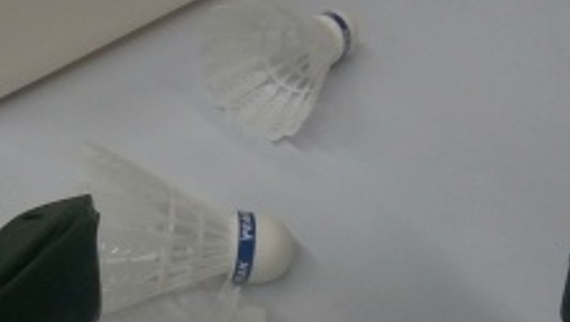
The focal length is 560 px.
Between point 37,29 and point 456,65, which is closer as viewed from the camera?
point 37,29

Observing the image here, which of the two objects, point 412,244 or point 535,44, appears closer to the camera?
point 412,244

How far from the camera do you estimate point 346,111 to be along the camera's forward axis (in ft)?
0.894

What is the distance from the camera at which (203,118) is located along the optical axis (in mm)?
270

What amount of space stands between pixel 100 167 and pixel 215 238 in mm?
45

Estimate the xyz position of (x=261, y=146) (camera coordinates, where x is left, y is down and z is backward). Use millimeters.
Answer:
(11, -6, -258)

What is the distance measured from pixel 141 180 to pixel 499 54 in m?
0.206

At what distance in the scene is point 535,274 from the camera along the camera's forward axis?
8.32 inches

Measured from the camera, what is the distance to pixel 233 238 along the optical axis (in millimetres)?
193

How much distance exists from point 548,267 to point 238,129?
0.476ft

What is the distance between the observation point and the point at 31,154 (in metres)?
0.256

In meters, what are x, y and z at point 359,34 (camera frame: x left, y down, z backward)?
(-0.041, -0.069, -0.313)

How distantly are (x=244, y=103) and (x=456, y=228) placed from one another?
11.6cm

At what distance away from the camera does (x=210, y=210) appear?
7.75 inches

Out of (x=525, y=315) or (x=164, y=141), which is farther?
(x=164, y=141)

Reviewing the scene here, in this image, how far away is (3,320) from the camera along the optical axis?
63 mm

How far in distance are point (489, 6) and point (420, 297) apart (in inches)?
7.80

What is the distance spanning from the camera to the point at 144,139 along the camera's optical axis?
0.860 ft

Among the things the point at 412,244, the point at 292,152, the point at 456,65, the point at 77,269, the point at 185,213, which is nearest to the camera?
the point at 77,269

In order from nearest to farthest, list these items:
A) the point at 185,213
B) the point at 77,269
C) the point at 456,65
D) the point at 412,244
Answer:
the point at 77,269, the point at 185,213, the point at 412,244, the point at 456,65

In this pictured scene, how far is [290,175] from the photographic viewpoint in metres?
0.246

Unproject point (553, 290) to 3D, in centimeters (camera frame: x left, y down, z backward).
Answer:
(-10.0, 4.9, -20.7)

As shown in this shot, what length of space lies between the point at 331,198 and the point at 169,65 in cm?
12.0
